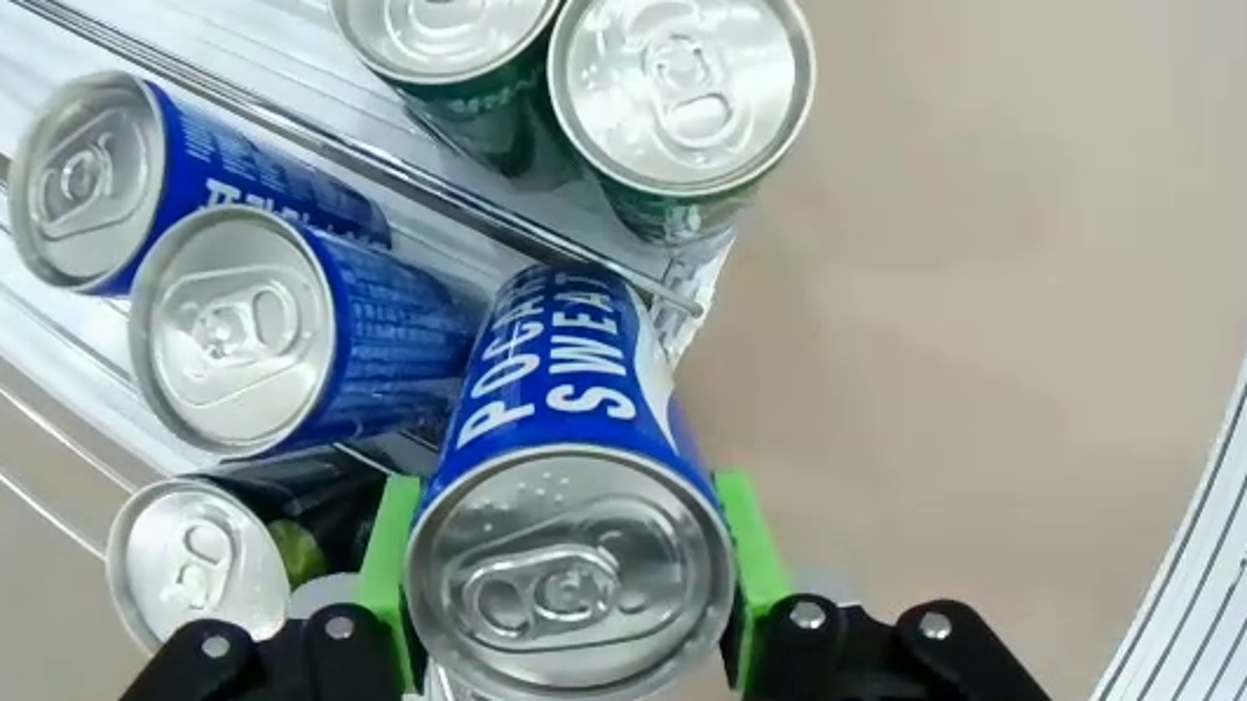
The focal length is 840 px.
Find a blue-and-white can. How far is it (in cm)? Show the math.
Pixel: (280, 338)
Edge pixels: (258, 452), (330, 236)
Apparent size = √((330 − 258)² + (452 − 236)²) = 228 px
Real size ≈ 4.6 cm
Depth = focal length × real size ÷ apparent size = 840 × 4.6 ÷ 228 = 16.9 cm
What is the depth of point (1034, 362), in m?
0.283
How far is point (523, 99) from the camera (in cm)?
18.5
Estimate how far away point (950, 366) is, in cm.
28.6
